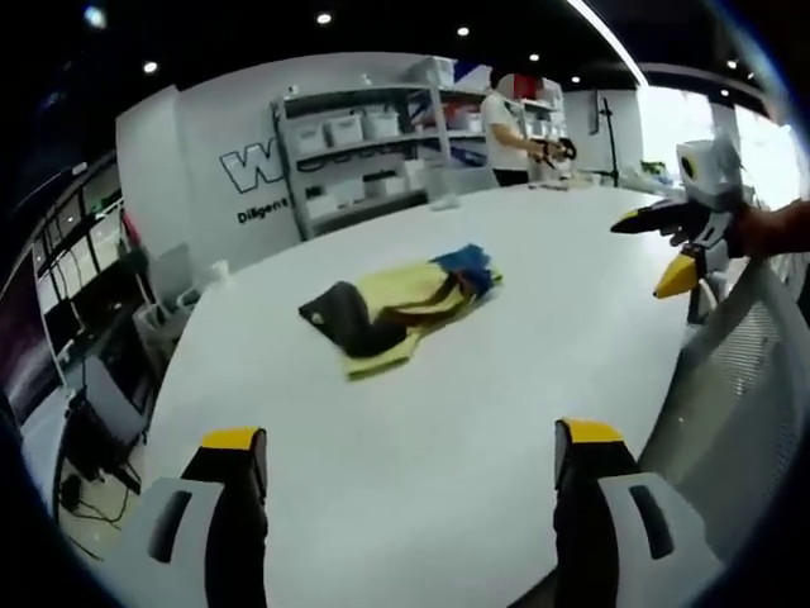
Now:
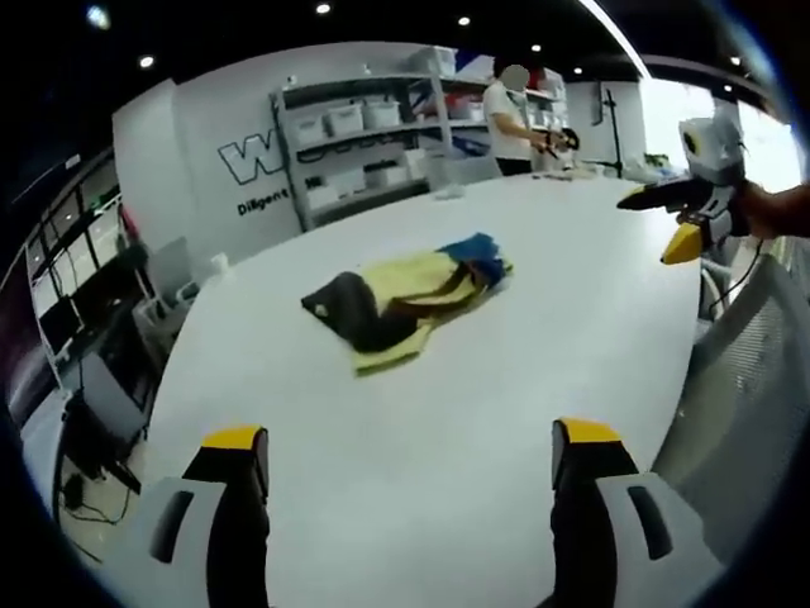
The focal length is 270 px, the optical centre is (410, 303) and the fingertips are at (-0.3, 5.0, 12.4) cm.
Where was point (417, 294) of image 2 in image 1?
[408, 303]
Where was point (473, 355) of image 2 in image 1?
[460, 361]
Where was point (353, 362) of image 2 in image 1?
[346, 367]
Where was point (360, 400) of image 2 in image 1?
[353, 404]
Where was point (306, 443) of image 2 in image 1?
[301, 443]
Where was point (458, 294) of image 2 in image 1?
[448, 303]
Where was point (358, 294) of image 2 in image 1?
[352, 303]
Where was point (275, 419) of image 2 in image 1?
[272, 421]
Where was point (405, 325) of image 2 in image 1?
[396, 332]
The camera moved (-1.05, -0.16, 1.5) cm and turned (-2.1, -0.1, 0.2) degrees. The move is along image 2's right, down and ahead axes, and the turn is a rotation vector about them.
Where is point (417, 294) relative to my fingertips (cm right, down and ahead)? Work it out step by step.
In image 1: (408, 303)
Lens distortion: small
Corrected for the turn = (408, 303) rotated by (2.1, 0.1, -0.2) degrees = (408, 293)
Disparity in x = 408 − 417 = -9 px, too small to triangulate
Estimated depth ≈ 36.2 cm
Right of the camera = (x − centre x) × depth / focal length = (417 − 410) × 36.2 / 270 = 0.9 cm
Down from the camera = (y − centre y) × depth / focal length = (294 − 303) × 36.2 / 270 = -1.2 cm
Offset = (right, down, depth) − fingertips = (0.9, -1.2, 36.2) − (-0.3, 5.0, 12.4) = (1.2, -6.2, 23.8) cm
Is that point where the fingertips would close? no
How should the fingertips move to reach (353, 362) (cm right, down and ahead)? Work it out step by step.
In image 1: (346, 367)
Lens distortion: small
Corrected for the turn = (346, 367) rotated by (2.1, 0.1, -0.2) degrees = (347, 357)
Disparity in x = 347 − 353 = -6 px, too small to triangulate
Estimated depth ≈ 29.7 cm
Right of the camera ≈ -6.4 cm
Down from the camera ≈ 6.7 cm
Offset = (right, down, depth) − fingertips = (-6.4, 6.7, 29.7) − (-0.3, 5.0, 12.4) = (-6.1, 1.7, 17.3) cm
Is that point where the fingertips would close? no
